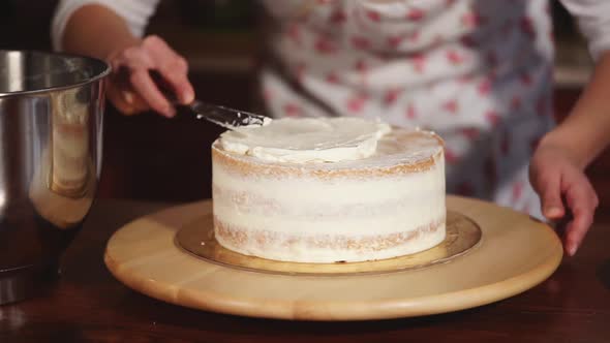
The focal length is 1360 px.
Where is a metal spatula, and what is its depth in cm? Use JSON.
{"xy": [212, 110], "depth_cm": 129.1}
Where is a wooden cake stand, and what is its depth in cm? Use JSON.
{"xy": [337, 292], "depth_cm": 106.6}
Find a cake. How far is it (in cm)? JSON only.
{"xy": [328, 190], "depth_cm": 115.0}
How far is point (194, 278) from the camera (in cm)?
110.6
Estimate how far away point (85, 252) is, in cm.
126.3
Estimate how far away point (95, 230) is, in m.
1.33
